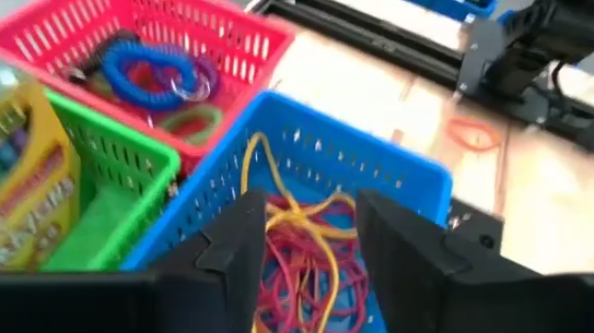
How far does the green basket at (130, 164) sit to either side of the jaws?
a: left by 8.9 cm b: right by 8.9 cm
Answer: a
What is the full left/right, up/down, forward/back move of the jaws toward the yellow Crayola crayon box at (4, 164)?
a: right by 11.8 cm, up by 0.1 cm, forward by 2.9 cm b: left by 11.8 cm, up by 0.1 cm, forward by 2.9 cm
Answer: b
Checking alignment with the blue basket at (329, 157): does the arm go left or right?
a: right b: left
Answer: a
